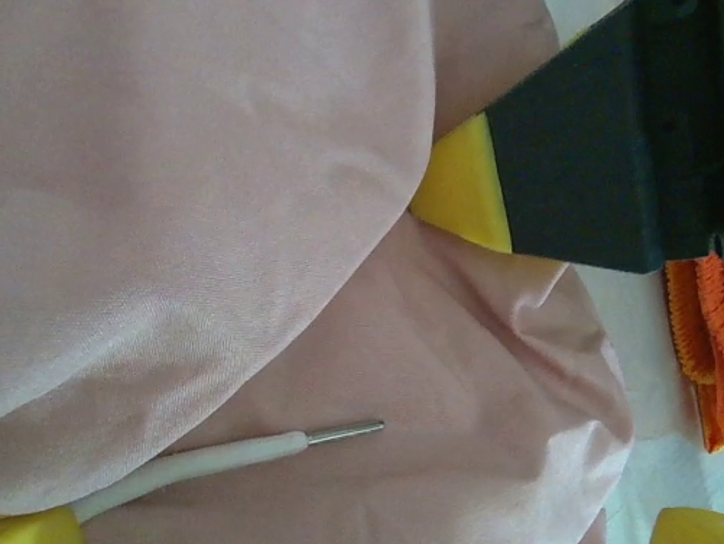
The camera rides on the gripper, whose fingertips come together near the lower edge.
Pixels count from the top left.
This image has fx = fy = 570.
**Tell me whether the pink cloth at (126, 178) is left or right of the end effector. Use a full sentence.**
To bring the tool in line with the pink cloth at (126, 178), nudge it left.

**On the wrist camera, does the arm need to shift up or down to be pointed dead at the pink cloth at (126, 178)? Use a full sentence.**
In the wrist camera image, pointing straight at the pink cloth at (126, 178) requires the gripper to move up.

